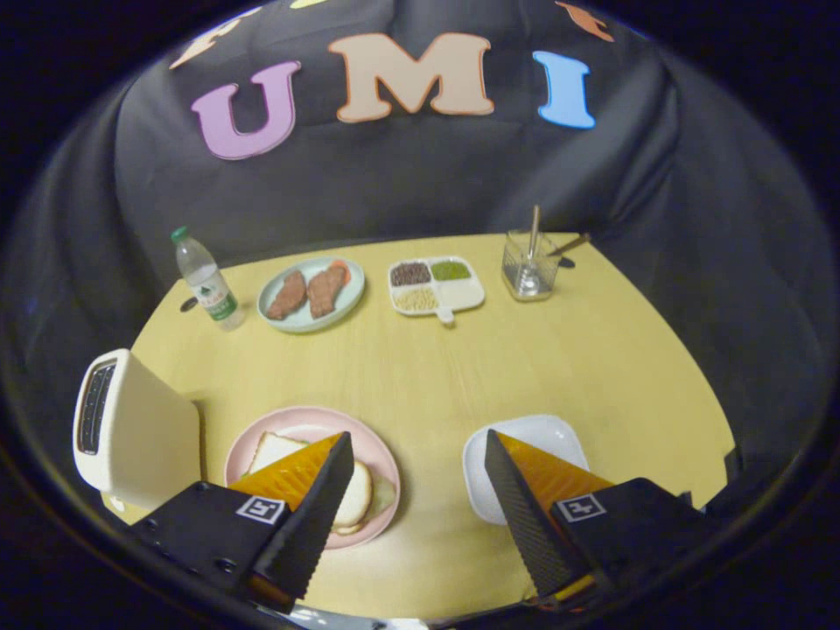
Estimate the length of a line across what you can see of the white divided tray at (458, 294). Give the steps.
True size ~ 16.9 cm
Edges: (390, 296), (482, 286)
Size in the image = sqrt((482 - 390)**2 + (296 - 286)**2) = 93 px
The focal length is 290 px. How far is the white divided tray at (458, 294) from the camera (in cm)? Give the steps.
Depth = focal length * true size / size in the image = 290 * 16.9 / 93 = 52.7 cm
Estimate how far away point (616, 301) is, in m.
0.52
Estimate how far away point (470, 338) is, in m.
0.44
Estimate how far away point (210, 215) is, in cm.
58.4
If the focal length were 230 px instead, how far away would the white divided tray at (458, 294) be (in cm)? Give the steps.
Depth = focal length * true size / size in the image = 230 * 16.9 / 93 = 41.8 cm
